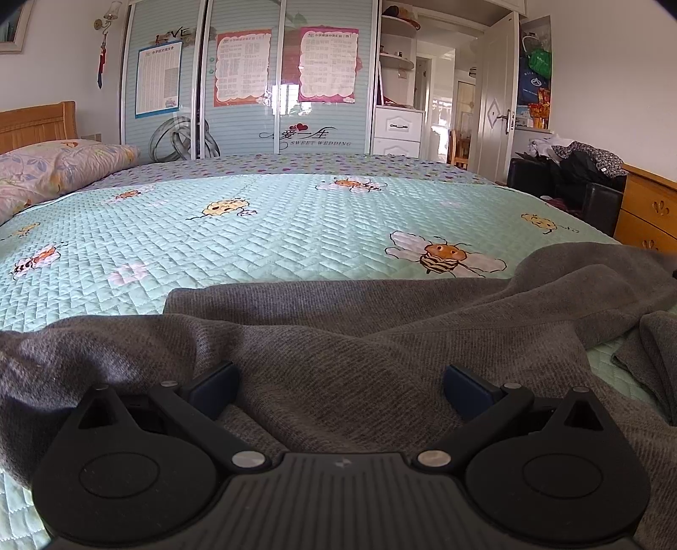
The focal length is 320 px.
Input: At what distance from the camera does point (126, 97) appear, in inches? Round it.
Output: 71 in
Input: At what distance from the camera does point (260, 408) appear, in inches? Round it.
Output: 5 in
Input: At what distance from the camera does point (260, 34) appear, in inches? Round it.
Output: 68 in
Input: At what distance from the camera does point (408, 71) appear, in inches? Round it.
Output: 92 in
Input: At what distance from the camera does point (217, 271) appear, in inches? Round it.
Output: 11 in
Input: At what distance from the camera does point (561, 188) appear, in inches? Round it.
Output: 52 in
